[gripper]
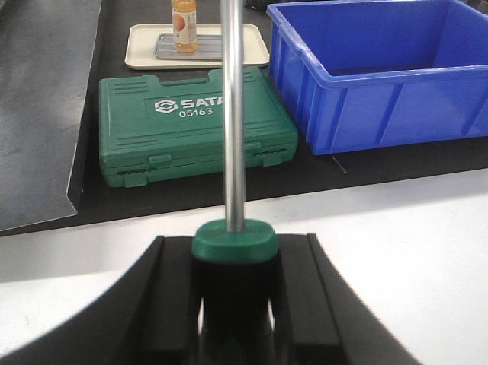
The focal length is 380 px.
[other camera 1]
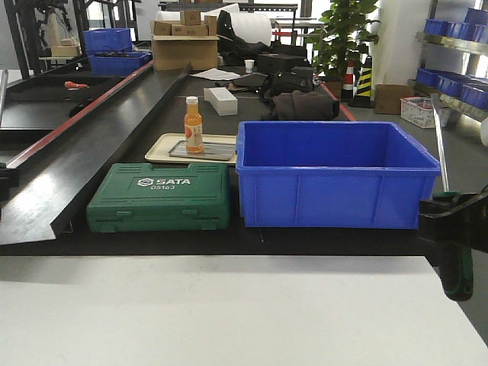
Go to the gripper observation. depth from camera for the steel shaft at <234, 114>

11.0 cm

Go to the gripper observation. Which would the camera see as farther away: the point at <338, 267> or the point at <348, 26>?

the point at <348, 26>

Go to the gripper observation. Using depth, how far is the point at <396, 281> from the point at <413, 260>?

5.4 cm

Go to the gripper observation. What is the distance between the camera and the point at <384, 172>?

73.2 cm

